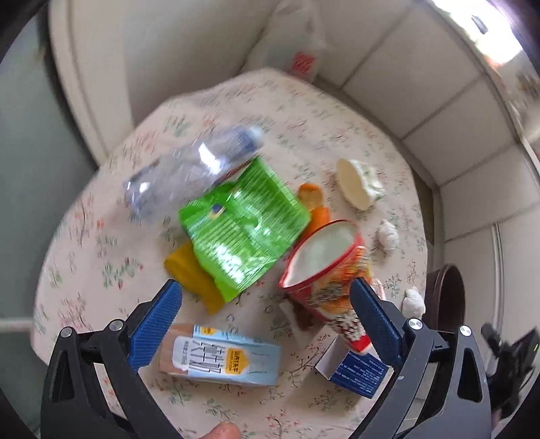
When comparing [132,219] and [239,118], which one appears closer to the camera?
[132,219]

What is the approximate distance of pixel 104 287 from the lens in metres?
0.17

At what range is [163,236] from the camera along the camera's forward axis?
211 mm

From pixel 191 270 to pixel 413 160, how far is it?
1200mm

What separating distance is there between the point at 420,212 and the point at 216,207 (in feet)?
1.56

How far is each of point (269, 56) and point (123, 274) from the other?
0.80m

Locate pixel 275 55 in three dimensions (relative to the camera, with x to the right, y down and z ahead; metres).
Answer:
(0.034, -0.612, 0.578)

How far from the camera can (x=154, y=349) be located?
0.229 feet

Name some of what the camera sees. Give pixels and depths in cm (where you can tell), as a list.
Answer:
- green snack bag (241, 227): 21.7 cm
- tipped noodle cup (323, 266): 16.2 cm
- clear plastic bottle (189, 171)
- milk carton (219, 358): 16.3 cm

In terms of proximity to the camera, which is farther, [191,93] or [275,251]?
[191,93]

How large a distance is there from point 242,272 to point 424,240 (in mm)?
436

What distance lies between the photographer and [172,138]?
0.25m

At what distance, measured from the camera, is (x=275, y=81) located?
37.0 centimetres

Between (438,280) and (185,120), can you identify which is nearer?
(185,120)

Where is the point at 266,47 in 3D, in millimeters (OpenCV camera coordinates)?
(1, -644, 559)

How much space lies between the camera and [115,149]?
0.735ft

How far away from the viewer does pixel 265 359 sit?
0.18 metres

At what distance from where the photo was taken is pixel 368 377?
19.3 cm
